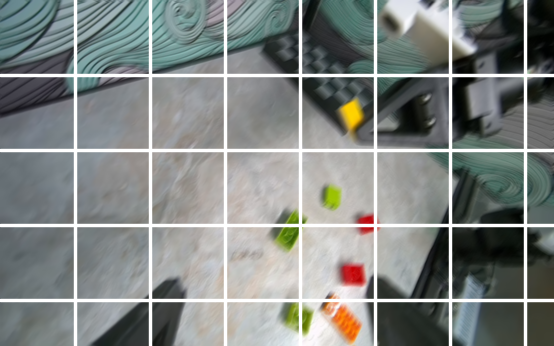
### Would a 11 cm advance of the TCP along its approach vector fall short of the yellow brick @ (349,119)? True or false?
true

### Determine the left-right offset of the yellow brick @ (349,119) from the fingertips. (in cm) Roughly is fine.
right by 9 cm

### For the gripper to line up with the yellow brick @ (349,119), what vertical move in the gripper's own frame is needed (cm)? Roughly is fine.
up by 4 cm

